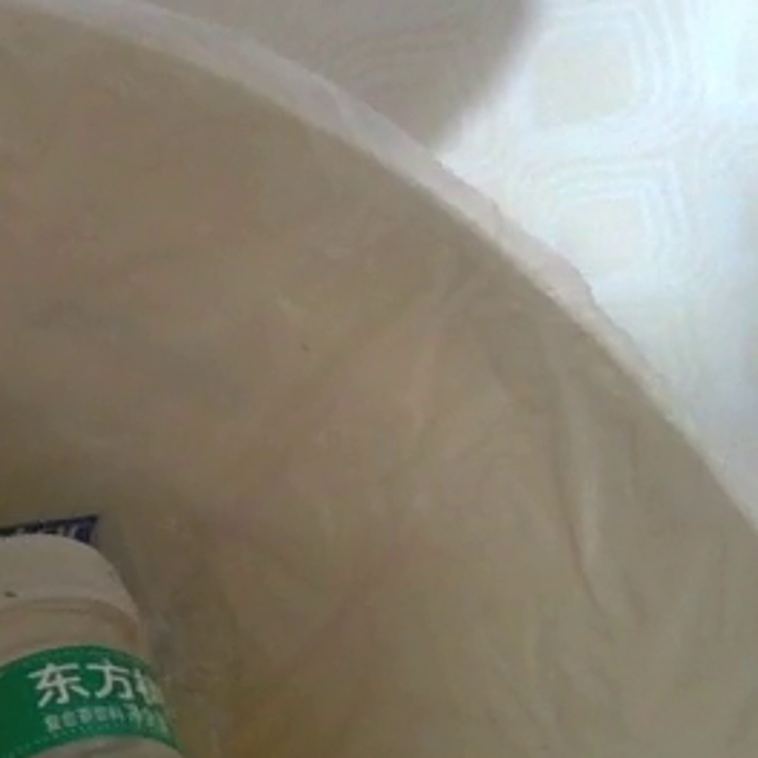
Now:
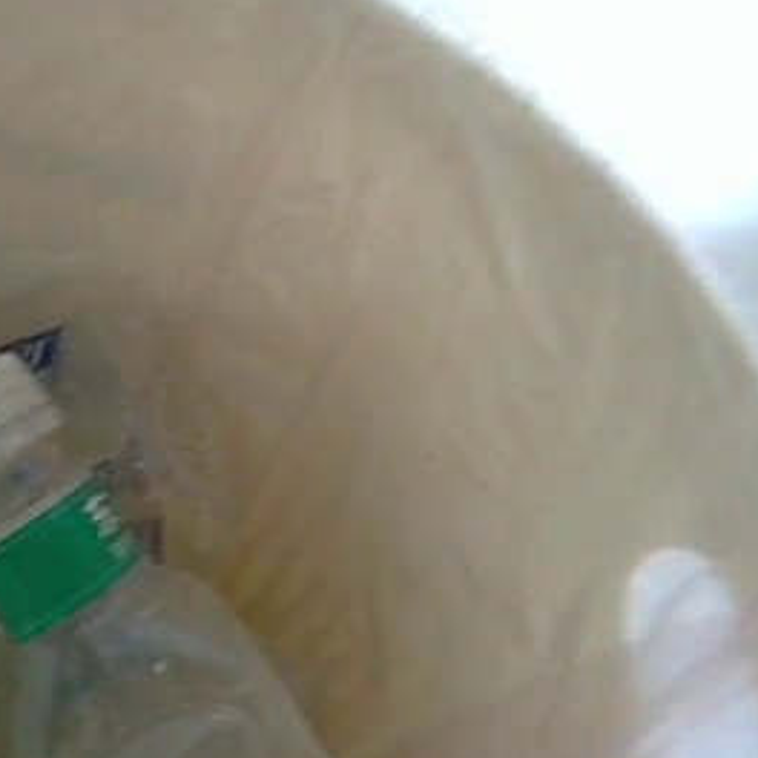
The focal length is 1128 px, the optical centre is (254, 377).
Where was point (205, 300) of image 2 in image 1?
[242, 509]
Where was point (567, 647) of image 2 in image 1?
out of view
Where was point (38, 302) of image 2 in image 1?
[66, 484]
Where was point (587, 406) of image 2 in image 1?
[652, 690]
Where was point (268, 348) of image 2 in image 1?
[299, 570]
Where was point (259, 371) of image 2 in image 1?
[284, 592]
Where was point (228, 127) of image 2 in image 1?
[311, 342]
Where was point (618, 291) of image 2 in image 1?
[702, 577]
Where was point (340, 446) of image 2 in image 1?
[358, 685]
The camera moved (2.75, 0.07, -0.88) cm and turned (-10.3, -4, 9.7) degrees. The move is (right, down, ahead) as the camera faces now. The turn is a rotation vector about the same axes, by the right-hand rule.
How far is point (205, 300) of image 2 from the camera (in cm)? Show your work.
Match in image 1: (242, 509)
Lens distortion: small
With the camera's turn undone = (242, 509) rotated by (10.3, 4, -9.7) degrees = (326, 300)
Disparity in x = 326 - 205 = 121 px
Pixels from centre = 326 - 254 = 72 px
Depth = (focal length · move right - pixels from centre · move ahead) / disparity = (1128 · 2.75 - 72 · (-0.88)) / 121 = (3102 - (-63.36)) / 121 = 3165.36 / 121 = 26.2 cm
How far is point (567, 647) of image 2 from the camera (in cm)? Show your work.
Match in image 1: out of view, so can't triangulate
Estimated depth ≈ 21.8 cm
